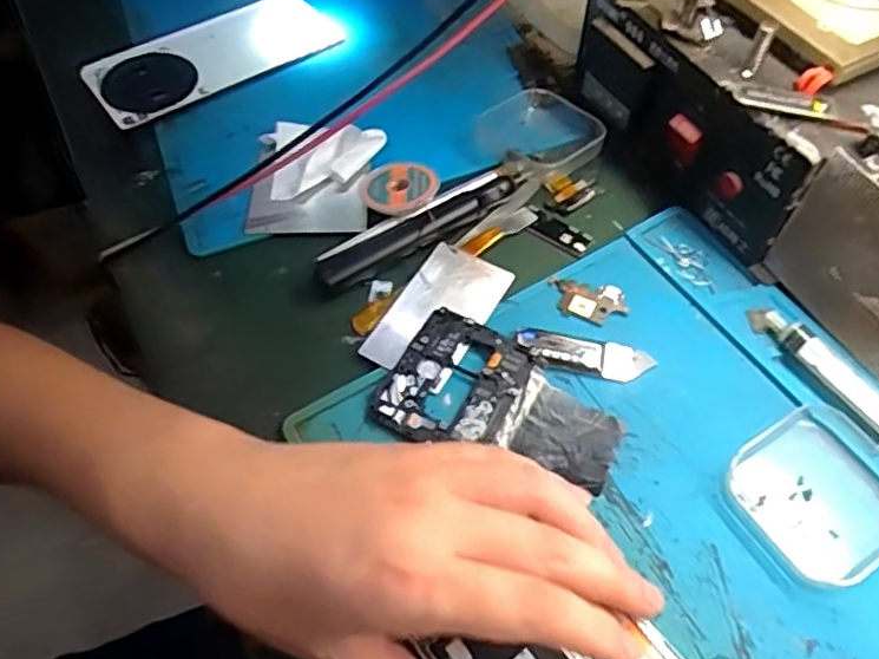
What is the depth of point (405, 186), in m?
0.383
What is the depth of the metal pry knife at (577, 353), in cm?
33.4
